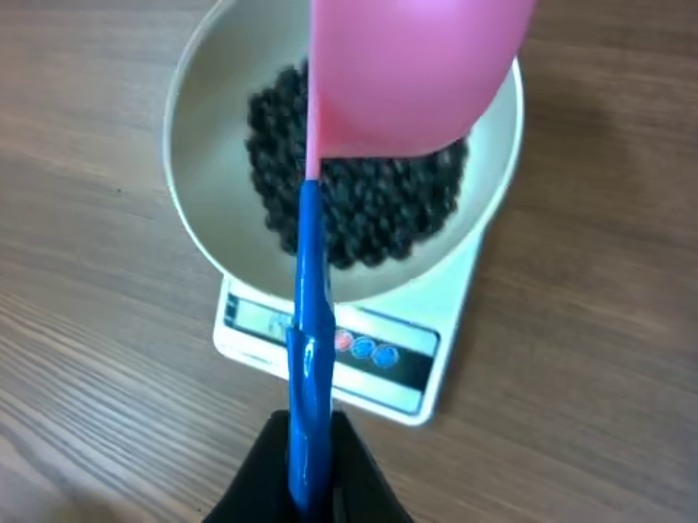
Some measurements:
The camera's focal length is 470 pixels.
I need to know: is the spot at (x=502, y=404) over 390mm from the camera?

no

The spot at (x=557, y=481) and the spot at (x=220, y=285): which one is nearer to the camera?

spot at (x=557, y=481)

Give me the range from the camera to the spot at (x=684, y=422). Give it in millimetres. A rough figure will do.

267

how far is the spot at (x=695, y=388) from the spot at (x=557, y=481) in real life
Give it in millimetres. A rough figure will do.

90

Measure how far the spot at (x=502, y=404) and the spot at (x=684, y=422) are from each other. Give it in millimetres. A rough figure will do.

92

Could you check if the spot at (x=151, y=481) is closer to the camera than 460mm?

yes

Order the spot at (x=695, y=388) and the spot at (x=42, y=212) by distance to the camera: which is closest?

spot at (x=695, y=388)

